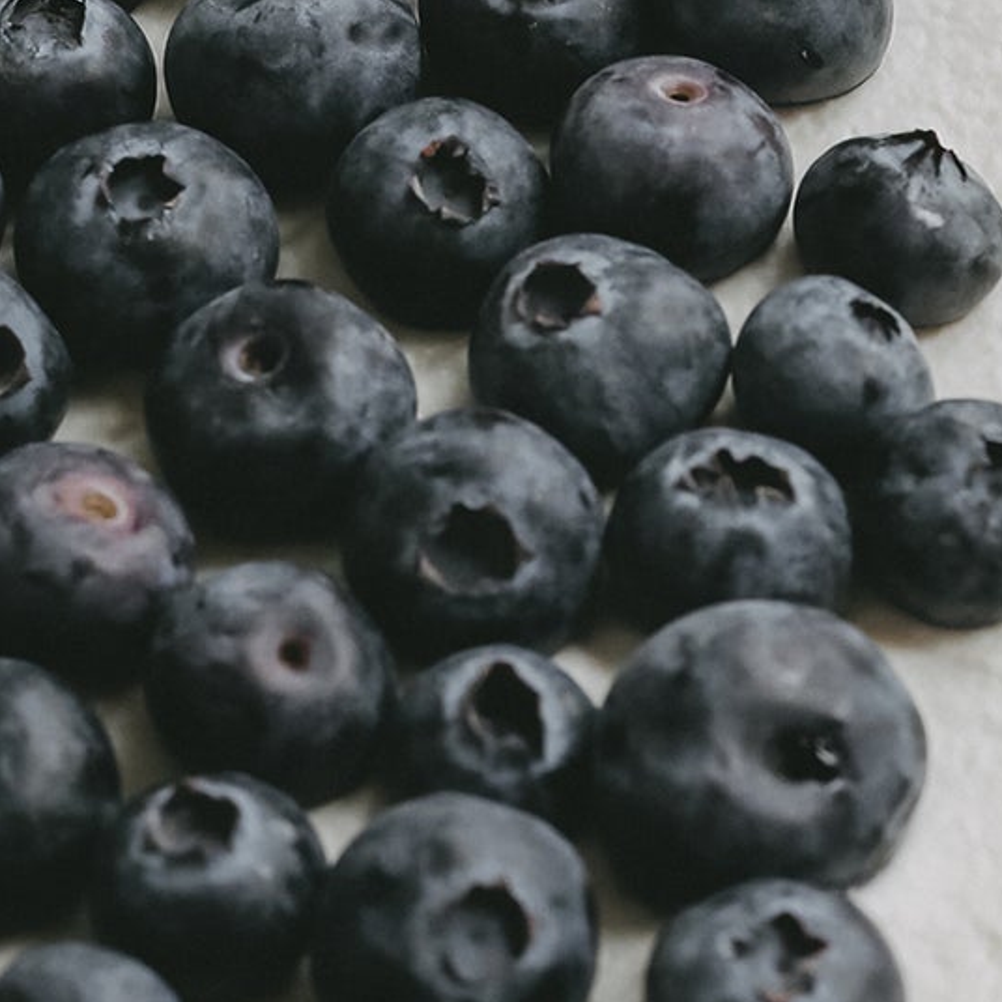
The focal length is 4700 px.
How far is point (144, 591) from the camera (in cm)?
28.7
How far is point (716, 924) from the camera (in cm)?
27.5
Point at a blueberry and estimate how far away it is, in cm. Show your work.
Position in the image: (754, 754)
Opposite edges: (595, 793), (918, 713)
Size in pixels = √((918 − 595)² + (793 − 713)²) = 333 px
True size ≈ 2.0 cm
Depth = focal length × true size / size in pixels = 4700 × 2.0 / 333 = 28.2 cm
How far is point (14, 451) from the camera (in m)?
0.294
